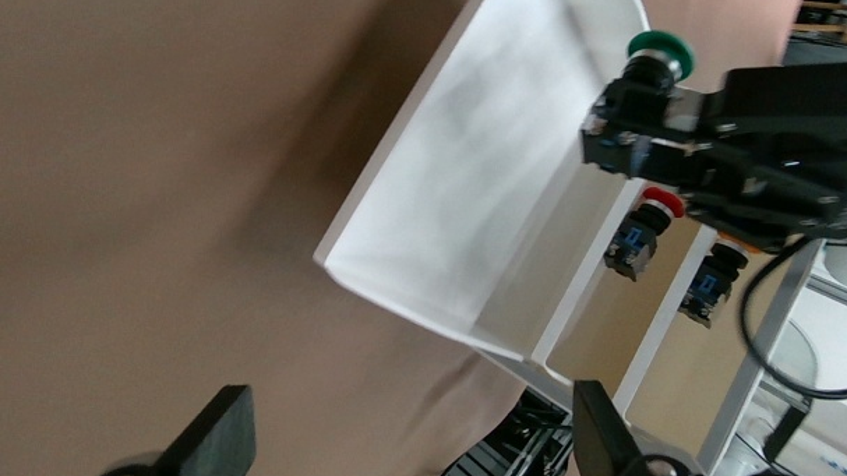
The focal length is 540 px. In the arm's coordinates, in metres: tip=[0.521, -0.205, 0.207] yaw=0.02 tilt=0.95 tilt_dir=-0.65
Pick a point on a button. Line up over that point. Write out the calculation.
Button: at (649, 80)
Spot straight below the gripper: (130, 156)
Offset right in the picture ≈ 0.232 m
Offset up in the picture ≈ 0.013 m
Picture right, in the arm's axes = (cos(yaw), sin(yaw)) = (cos(0.02), sin(0.02)) = (1.000, 0.020)
Picture up, in the arm's axes = (-sin(yaw), cos(yaw)) = (-0.020, 1.000)
Move = offset right · picture right + offset up · picture up = 0.232 · (1.000, 0.020) + 0.013 · (-0.020, 1.000) = (0.232, 0.018) m
Goal = tip + move = (0.521, -0.205) + (0.232, 0.018) = (0.753, -0.187) m
Length of the move = √(0.232² + 0.018²) = 0.233 m
Lined up before moving (within 0.02 m)? 0.233 ≥ 0.02, so no
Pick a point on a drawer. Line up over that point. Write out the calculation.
Drawer: at (462, 170)
Spot straight below the gripper: (130, 156)
Offset right in the picture ≈ 0.183 m
Offset up in the picture ≈ -0.070 m
Picture right, in the arm's axes = (cos(yaw), sin(yaw)) = (cos(0.02), sin(0.02)) = (1.000, 0.020)
Picture up, in the arm's axes = (-sin(yaw), cos(yaw)) = (-0.020, 1.000)
Move = offset right · picture right + offset up · picture up = 0.183 · (1.000, 0.020) + (-0.070) · (-0.020, 1.000) = (0.184, -0.066) m
Goal = tip + move = (0.521, -0.205) + (0.184, -0.066) = (0.705, -0.271) m
Length of the move = √(0.184² + (-0.066)²) = 0.195 m
Lined up before moving (within 0.02 m)? 0.195 ≥ 0.02, so no
